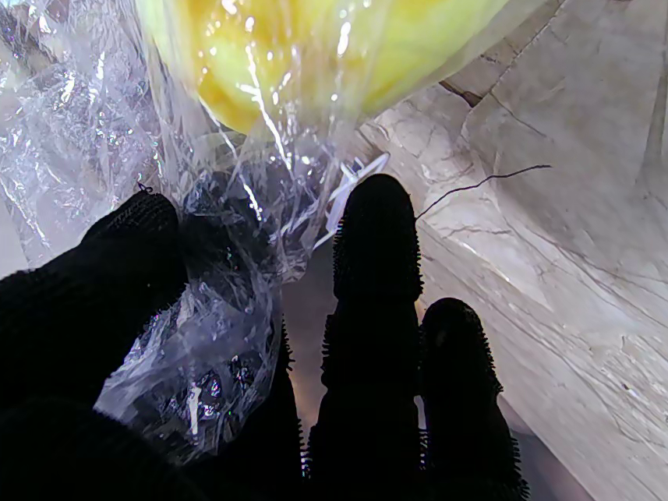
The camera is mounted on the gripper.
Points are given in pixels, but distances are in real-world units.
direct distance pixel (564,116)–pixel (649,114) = 2.7 centimetres
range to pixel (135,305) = 7.6 centimetres
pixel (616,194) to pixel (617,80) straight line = 4.3 centimetres
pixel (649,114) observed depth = 13.2 centimetres
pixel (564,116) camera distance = 15.7 centimetres
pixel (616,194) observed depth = 16.1 centimetres
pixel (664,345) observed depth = 19.7 centimetres
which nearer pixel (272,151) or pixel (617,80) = pixel (272,151)
